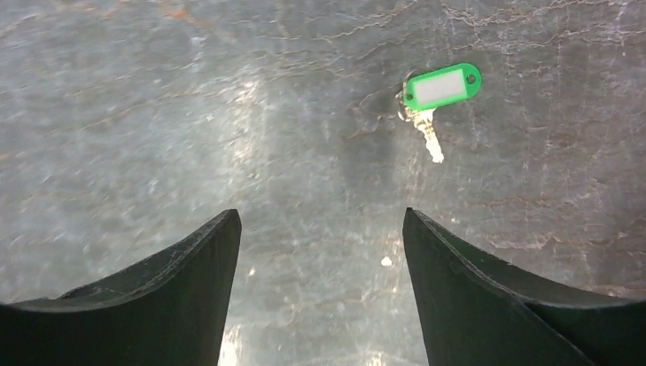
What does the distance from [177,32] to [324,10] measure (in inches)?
3.76

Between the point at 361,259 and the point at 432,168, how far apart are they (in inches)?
3.19

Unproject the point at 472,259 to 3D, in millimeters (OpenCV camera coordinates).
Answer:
(38, 19, 96)

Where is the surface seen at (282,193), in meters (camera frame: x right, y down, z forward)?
(-0.028, 0.007, 0.265)

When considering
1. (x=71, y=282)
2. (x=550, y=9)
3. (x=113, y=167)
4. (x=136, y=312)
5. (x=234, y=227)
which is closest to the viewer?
(x=136, y=312)

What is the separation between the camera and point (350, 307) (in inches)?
11.17

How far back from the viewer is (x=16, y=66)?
25.8cm

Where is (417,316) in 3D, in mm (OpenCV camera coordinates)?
(70, 98, 281)

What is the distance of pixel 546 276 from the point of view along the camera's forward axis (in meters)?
0.264

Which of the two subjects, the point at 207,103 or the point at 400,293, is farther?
the point at 400,293

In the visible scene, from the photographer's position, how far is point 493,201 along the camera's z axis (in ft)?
0.832

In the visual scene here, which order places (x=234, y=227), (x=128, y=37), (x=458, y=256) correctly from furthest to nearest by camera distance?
(x=128, y=37) > (x=234, y=227) > (x=458, y=256)

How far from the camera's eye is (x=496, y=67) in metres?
0.231

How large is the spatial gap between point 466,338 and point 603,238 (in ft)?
0.753

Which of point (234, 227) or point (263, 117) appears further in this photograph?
point (263, 117)

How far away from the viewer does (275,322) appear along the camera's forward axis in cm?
29.2

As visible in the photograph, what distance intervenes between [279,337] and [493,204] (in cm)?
18.5

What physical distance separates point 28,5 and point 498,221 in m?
0.342

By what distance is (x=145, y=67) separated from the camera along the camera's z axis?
25.0 cm

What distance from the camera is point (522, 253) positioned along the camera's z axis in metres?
0.261

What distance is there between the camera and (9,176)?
0.280 m

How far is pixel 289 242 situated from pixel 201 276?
17.2 centimetres

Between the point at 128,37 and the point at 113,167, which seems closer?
the point at 128,37
